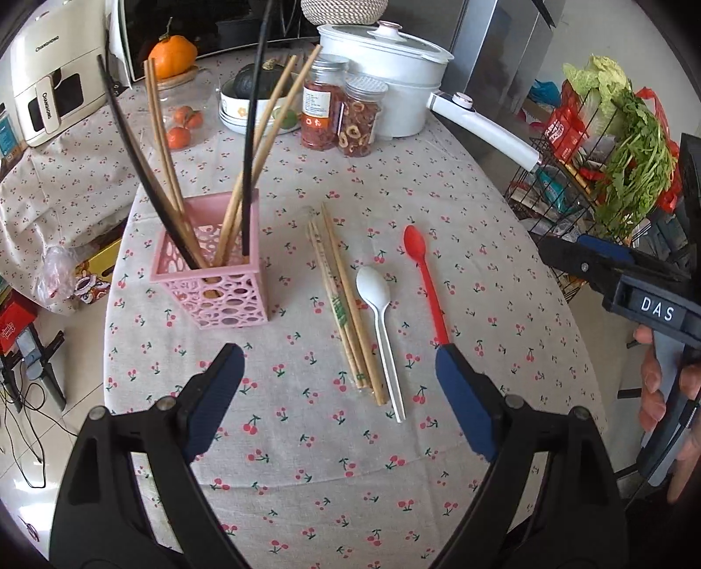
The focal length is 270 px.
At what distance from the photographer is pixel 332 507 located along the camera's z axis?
0.521ft

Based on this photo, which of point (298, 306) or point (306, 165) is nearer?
point (298, 306)

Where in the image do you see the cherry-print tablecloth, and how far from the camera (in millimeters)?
[306, 437], 191 millimeters

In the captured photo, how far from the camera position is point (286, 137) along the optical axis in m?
0.39

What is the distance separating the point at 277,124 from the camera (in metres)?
0.16

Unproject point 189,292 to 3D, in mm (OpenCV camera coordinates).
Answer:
(-105, 12, 169)

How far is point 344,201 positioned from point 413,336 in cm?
18.5

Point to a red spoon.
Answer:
(427, 280)

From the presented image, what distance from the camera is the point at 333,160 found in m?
0.37

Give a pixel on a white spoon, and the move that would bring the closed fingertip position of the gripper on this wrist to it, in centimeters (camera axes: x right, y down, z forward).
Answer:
(381, 324), offset (4.1, 1.1, 12.2)

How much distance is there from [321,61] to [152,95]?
0.22 m

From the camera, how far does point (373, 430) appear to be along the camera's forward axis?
200 millimetres

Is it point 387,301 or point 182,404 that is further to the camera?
point 387,301

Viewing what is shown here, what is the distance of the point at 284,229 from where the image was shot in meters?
0.30

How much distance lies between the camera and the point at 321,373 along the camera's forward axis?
0.22 meters

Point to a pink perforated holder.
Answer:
(212, 280)

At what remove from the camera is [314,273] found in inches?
10.77

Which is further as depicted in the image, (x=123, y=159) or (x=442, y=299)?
(x=123, y=159)

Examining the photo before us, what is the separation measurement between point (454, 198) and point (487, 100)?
55.5cm

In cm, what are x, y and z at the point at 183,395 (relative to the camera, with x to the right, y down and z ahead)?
(-5.0, 3.9, 7.0)

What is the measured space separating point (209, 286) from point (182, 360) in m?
0.10
